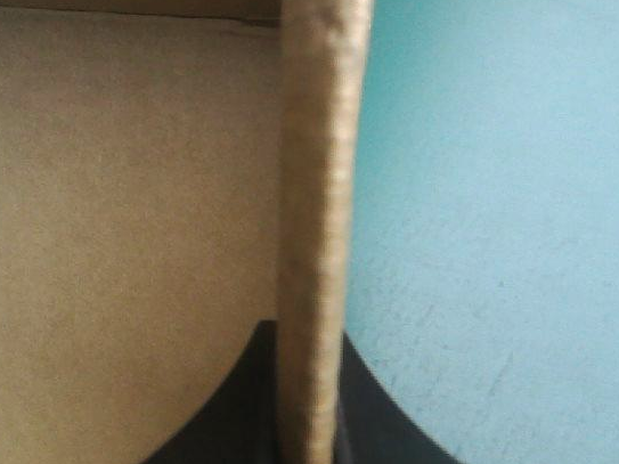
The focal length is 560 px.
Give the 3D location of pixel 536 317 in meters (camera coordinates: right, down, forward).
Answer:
(0.122, 0.046, 0.310)

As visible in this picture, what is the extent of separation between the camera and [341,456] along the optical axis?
0.07 m

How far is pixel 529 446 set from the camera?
291mm

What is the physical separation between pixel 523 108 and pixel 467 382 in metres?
0.17

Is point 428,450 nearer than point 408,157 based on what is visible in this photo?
Yes

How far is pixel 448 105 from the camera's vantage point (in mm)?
353

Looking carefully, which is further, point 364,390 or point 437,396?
point 437,396

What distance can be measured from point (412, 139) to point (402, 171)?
22 mm

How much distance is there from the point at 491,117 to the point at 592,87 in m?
0.07

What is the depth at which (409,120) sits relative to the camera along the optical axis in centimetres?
35.0

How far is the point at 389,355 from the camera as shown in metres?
0.31

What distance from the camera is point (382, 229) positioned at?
1.080ft

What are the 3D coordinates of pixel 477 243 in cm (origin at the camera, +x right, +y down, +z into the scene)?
(9.5, 0.6, 32.5)

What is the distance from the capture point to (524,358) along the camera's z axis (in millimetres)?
304

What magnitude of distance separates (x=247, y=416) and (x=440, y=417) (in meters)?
0.24

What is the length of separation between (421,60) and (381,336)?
179mm

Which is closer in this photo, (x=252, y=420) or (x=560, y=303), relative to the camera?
(x=252, y=420)

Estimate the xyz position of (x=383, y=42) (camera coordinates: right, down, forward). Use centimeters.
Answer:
(4.9, -12.4, 36.9)

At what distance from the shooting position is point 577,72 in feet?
1.17

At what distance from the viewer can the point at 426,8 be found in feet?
1.23

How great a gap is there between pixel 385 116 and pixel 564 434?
0.20 metres
